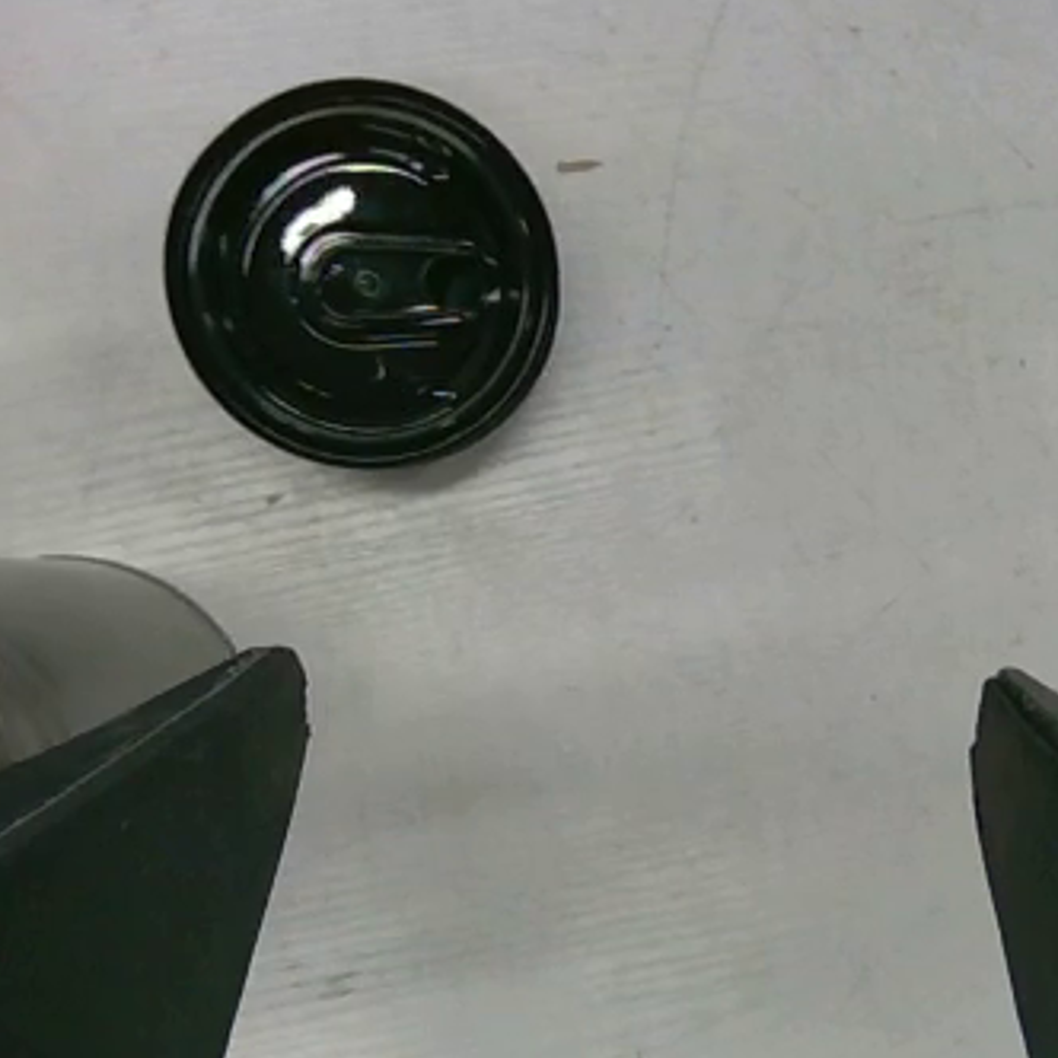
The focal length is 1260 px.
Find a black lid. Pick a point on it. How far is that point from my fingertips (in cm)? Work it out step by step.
Where the fingertips would meet: pixel (633, 688), depth ≈ 14.9 cm
Black lid: pixel (358, 243), depth ≈ 29.9 cm
Ahead = object depth - fingertip depth = 29.9 - 14.9 = 15.0 cm
Right of the fingertips ≈ -7.1 cm
Down from the fingertips ≈ -8.9 cm
Total distance = √(ahead² + right² + down²) = √(15.0² + (-7.1)² + (-8.9)²) = 18.8 cm
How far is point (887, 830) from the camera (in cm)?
35.0
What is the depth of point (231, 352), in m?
0.28
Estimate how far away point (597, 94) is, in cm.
34.8
